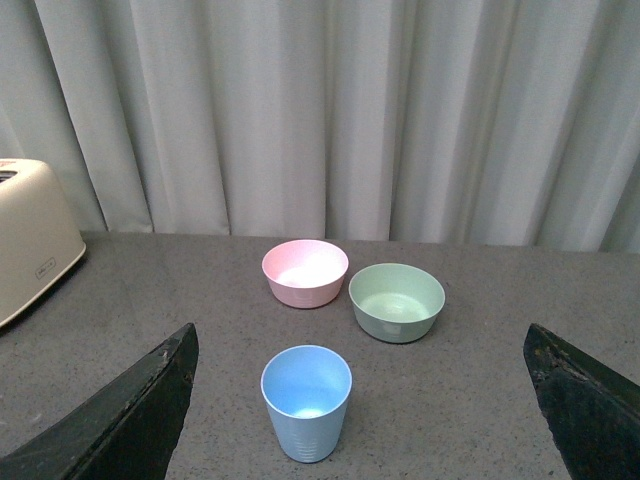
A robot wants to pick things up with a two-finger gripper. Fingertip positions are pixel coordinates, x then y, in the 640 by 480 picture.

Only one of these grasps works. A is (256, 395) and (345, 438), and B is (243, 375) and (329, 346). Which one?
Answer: A

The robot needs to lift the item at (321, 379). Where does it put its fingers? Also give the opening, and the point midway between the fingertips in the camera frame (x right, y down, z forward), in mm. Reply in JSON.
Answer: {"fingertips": [[255, 400], [357, 395]], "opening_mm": 90, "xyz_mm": [-12, 134, 349]}

